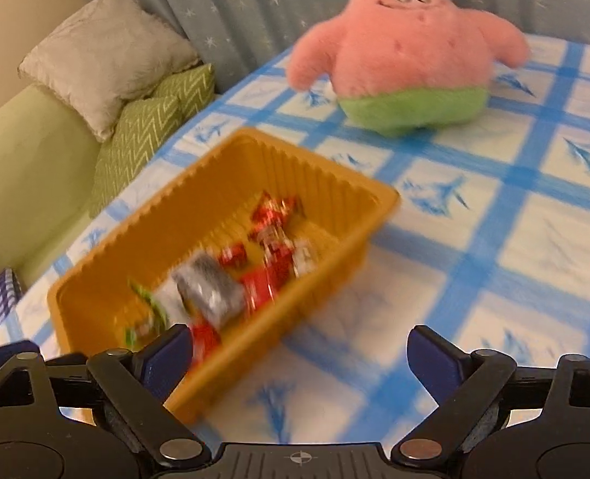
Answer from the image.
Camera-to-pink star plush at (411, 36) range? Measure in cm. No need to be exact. 31
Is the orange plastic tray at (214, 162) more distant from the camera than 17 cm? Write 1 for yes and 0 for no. 1
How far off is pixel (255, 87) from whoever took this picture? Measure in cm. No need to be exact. 62
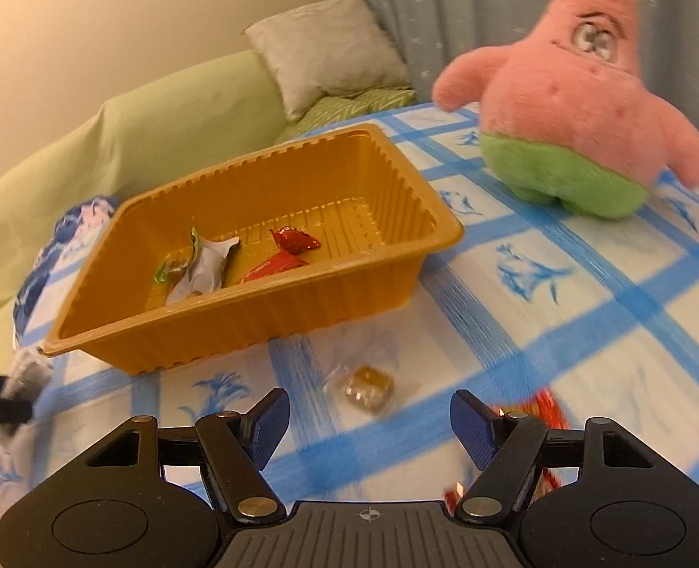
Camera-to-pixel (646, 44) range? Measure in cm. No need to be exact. 36
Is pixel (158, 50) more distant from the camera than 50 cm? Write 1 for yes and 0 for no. 1
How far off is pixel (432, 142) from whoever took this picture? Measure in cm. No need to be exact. 44
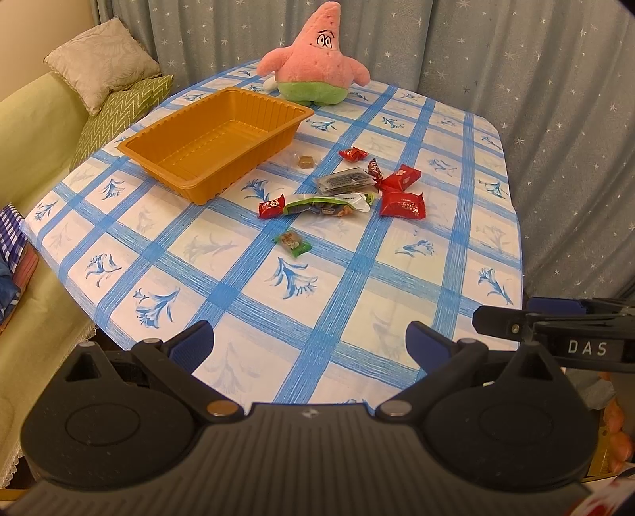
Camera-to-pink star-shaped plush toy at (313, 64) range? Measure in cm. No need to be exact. 51
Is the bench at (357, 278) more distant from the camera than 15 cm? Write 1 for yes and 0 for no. 1
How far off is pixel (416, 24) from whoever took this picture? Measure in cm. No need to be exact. 58
